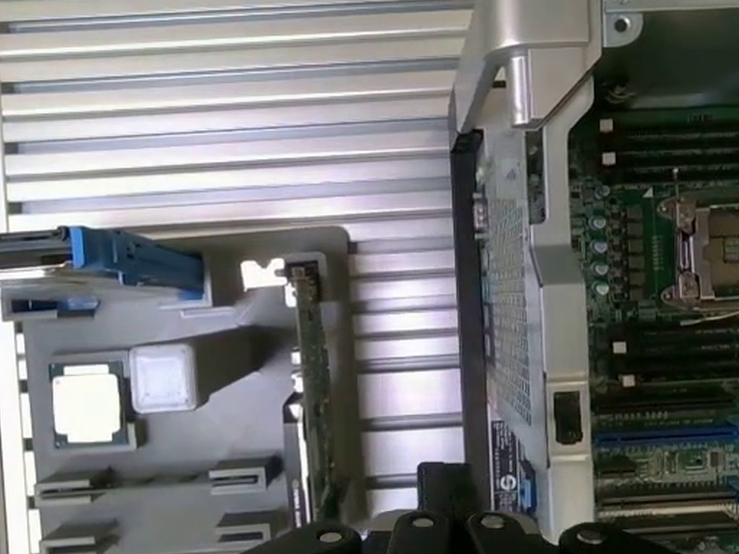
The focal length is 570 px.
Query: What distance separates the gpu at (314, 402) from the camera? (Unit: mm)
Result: It's roughly 317 mm from the lens.
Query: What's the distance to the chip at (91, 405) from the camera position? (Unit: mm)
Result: I'd say 366 mm.
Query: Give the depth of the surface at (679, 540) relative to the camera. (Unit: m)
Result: Its depth is about 0.340 m.
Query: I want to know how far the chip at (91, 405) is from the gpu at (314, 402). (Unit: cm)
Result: 15.5 cm
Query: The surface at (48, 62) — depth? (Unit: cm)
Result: 39.8 cm.
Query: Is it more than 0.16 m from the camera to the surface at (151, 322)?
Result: Yes
